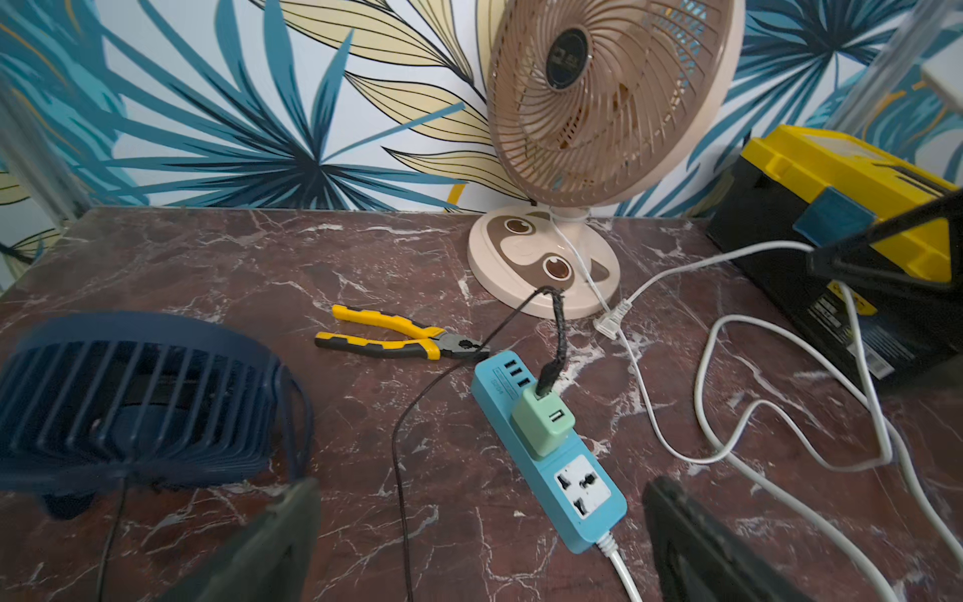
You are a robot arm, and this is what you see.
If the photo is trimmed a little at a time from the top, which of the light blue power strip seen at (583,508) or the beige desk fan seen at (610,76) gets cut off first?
the beige desk fan
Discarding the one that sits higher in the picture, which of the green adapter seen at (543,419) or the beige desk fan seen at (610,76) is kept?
the green adapter
